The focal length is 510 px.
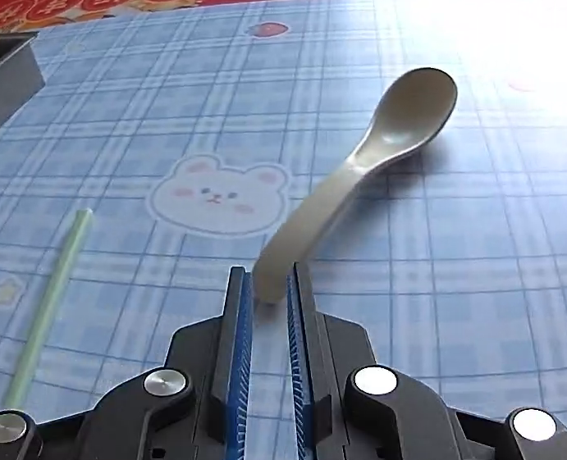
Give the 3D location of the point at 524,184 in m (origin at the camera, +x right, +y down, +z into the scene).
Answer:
(0.109, -0.018, 0.211)

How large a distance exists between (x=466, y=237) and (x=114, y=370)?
0.475 feet

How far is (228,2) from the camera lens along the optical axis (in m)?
0.395

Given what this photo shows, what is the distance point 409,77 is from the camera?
0.805ft

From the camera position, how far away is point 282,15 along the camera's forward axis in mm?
361

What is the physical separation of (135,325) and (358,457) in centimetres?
13.4

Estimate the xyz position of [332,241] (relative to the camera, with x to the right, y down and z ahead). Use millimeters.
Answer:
(20, 5, 205)

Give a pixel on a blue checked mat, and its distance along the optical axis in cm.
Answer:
[519, 275], 18.0 cm

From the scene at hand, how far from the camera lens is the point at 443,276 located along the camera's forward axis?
0.186 m

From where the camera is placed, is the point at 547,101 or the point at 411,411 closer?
the point at 411,411

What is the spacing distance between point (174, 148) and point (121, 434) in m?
0.207

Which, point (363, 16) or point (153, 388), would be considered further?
point (363, 16)

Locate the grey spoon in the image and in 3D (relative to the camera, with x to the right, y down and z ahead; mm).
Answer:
[372,144], at (40, -38, 223)

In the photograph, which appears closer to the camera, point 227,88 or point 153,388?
point 153,388

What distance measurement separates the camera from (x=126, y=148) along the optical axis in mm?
265

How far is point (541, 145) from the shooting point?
8.98 inches

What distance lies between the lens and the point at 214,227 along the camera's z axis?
217mm

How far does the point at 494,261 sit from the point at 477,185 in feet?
0.141

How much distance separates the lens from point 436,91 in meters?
0.236
